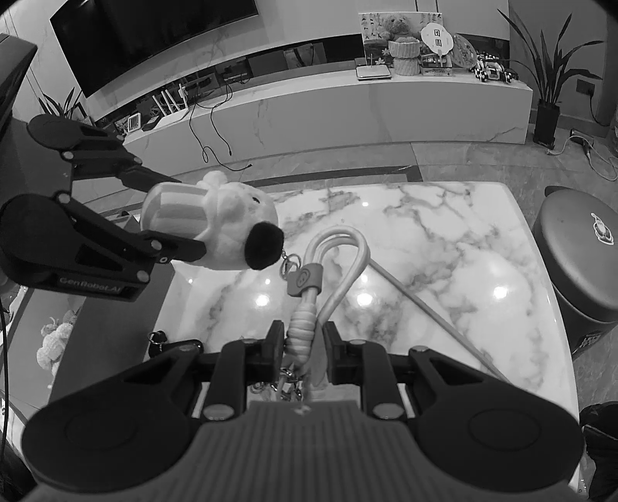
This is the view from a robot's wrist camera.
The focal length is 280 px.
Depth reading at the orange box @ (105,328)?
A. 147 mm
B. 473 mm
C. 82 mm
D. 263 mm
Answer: D.
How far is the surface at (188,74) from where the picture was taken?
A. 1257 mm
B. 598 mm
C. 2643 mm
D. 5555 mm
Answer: A.
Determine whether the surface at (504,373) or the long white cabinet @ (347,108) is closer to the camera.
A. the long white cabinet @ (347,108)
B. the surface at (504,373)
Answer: B.
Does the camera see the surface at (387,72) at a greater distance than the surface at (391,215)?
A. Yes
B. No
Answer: A.
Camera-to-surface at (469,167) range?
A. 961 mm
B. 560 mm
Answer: A.
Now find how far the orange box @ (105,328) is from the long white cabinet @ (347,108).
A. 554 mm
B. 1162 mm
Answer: B.
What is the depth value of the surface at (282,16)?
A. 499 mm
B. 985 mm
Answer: B.
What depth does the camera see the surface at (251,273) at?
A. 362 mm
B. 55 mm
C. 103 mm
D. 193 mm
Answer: A.
